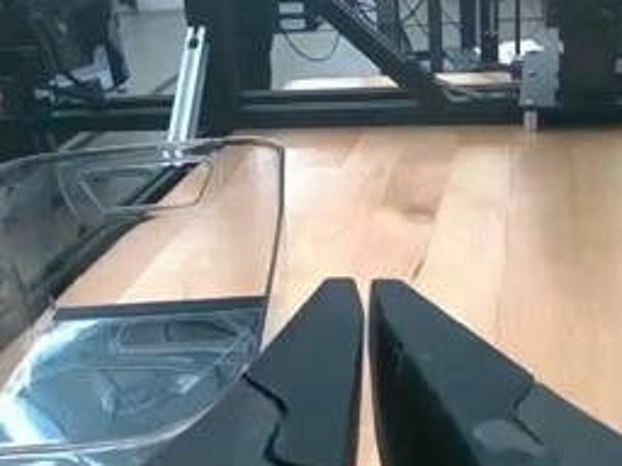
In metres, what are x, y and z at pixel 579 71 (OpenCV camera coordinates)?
(0.241, -0.146, 0.705)

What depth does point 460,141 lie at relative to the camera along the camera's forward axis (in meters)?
0.697

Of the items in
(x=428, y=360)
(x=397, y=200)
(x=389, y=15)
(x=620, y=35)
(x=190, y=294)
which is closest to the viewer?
(x=428, y=360)

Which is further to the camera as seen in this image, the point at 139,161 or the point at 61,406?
the point at 139,161

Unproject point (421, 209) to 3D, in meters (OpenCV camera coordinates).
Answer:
(0.080, -0.018, 0.576)

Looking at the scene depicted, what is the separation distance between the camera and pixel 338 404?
0.233 ft

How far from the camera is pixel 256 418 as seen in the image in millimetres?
68

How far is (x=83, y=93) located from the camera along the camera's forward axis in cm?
90.1

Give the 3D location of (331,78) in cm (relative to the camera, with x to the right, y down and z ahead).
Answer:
(2.2, -17.4, 87.4)

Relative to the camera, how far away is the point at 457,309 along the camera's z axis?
1.481 ft

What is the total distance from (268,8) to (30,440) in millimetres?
528

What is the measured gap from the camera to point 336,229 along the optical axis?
56.1 cm

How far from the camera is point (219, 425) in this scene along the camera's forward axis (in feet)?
0.220

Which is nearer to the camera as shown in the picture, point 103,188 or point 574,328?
point 574,328

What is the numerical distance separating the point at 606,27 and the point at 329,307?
2.180 ft

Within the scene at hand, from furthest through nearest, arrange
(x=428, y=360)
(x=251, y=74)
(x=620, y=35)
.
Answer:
(x=251, y=74)
(x=620, y=35)
(x=428, y=360)

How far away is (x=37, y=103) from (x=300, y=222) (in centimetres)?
44.6

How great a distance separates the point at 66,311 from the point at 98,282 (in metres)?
0.045

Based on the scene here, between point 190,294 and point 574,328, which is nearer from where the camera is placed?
point 574,328

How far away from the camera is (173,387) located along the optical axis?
0.383m

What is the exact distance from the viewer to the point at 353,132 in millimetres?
751

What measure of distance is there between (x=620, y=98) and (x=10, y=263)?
519 mm

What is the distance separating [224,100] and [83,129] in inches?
7.20
